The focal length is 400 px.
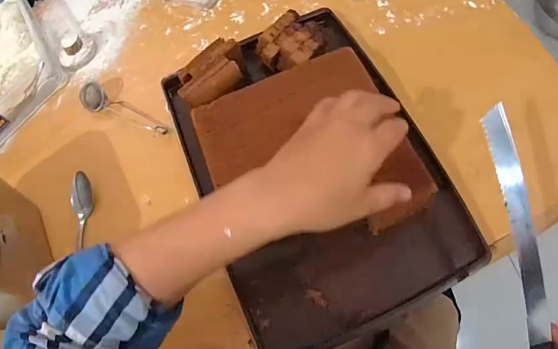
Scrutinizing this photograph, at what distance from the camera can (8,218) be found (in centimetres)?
37.1

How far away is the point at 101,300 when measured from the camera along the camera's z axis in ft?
0.82

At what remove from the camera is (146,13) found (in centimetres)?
58.0

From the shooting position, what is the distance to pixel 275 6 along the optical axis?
538 mm

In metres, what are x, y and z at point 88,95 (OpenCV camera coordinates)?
(-0.265, -0.108, 0.510)

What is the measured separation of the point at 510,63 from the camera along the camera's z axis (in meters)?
0.45

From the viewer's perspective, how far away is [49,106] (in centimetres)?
53.5

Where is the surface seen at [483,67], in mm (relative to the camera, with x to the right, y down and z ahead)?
(260, -132, 451)

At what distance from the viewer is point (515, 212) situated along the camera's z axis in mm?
263

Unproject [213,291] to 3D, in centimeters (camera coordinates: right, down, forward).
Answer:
(-6.5, 11.6, 38.5)

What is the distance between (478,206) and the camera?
394 millimetres

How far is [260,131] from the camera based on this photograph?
0.40 metres
